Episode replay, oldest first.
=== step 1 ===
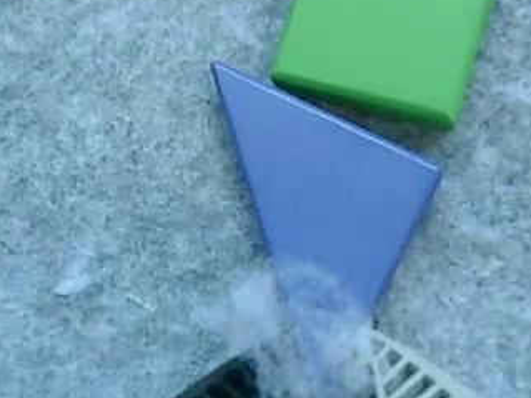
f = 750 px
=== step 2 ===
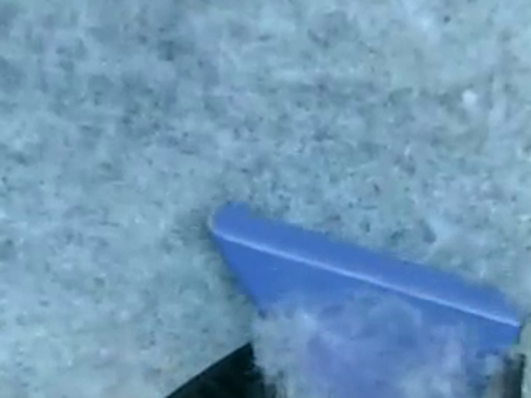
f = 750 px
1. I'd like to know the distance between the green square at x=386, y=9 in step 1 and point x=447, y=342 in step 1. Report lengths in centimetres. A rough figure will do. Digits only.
6
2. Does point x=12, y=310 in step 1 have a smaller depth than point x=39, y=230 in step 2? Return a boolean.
false
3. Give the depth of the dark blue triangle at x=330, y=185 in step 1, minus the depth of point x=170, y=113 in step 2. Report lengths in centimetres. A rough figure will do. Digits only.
3
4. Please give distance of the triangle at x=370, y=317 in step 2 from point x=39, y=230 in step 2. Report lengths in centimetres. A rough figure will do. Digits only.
5
